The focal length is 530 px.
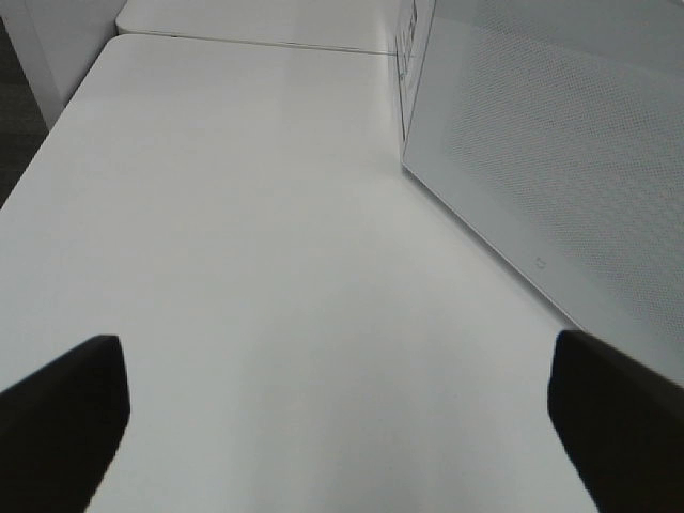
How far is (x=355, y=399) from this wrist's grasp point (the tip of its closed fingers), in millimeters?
261

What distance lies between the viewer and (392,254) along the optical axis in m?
0.46

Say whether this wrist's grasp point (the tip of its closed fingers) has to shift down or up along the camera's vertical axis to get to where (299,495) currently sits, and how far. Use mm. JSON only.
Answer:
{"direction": "down", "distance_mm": 127}

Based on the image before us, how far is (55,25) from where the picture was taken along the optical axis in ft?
1.80

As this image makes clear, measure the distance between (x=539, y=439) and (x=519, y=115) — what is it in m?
0.23

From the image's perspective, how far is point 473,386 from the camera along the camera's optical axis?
1.256ft

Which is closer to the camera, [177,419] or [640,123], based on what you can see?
[640,123]

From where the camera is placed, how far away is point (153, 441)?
33.8cm

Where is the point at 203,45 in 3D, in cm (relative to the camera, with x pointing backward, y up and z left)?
(-67.6, 23.9, 17.3)

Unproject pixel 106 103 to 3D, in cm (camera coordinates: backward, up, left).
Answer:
(-58.0, 14.2, 25.5)

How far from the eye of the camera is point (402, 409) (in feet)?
1.20

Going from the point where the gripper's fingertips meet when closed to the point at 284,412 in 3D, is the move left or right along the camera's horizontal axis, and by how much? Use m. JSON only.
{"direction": "left", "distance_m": 0.037}

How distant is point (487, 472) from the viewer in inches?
13.46

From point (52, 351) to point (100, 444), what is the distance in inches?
12.20

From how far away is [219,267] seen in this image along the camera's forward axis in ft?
1.44

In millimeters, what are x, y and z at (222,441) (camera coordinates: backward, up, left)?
(-341, -134, 75)

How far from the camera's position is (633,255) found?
1.138 ft

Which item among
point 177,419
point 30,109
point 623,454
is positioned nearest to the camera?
point 623,454

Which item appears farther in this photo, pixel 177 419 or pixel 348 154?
pixel 348 154

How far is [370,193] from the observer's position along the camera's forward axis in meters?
0.51

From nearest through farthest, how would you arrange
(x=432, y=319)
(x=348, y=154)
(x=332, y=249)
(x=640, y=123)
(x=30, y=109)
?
(x=640, y=123) → (x=432, y=319) → (x=332, y=249) → (x=348, y=154) → (x=30, y=109)

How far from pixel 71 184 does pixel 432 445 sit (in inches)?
15.25

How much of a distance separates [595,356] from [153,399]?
32.0 cm

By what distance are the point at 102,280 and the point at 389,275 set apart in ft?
0.76

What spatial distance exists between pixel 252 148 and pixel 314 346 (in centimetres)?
24.3

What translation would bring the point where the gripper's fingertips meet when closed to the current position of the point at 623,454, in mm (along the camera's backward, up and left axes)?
(25, -8, -51)

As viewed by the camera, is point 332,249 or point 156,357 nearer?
point 156,357
